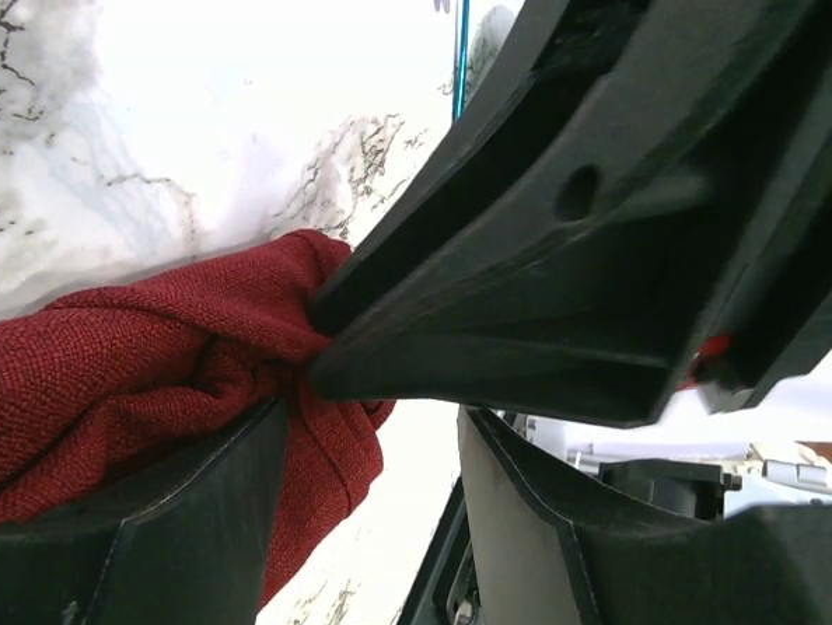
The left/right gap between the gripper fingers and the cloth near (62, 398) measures 4.7cm left.
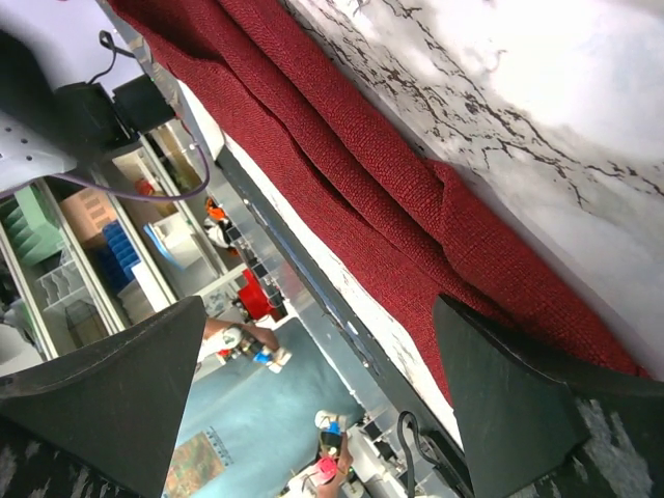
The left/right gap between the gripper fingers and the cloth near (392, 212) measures 2.5cm right.
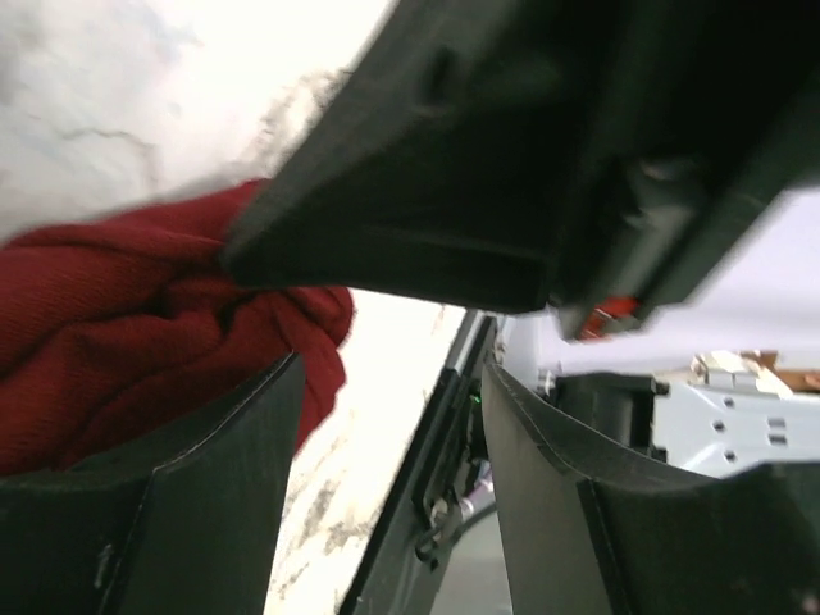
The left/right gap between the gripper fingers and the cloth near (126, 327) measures 5.9cm left.
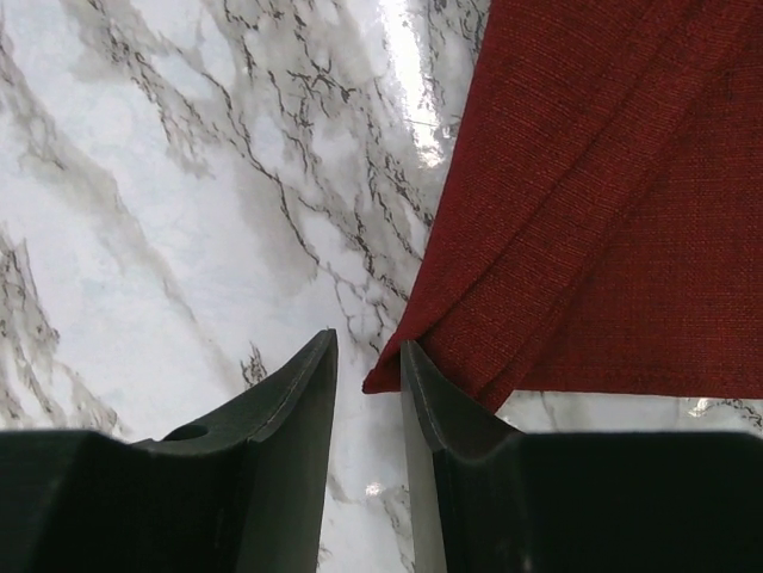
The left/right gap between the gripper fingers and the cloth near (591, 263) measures 7.4cm right.
